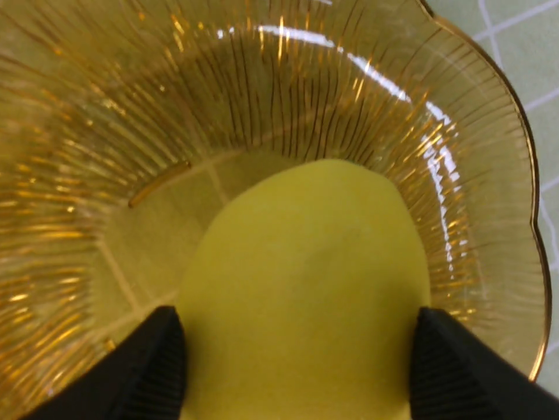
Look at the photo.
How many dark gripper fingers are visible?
Two
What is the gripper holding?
It seems to be holding a smooth, rounded yellow object between its fingers.
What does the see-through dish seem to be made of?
Amber glass or clear plastic
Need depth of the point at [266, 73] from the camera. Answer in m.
0.195m
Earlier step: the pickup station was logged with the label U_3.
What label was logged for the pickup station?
U_3
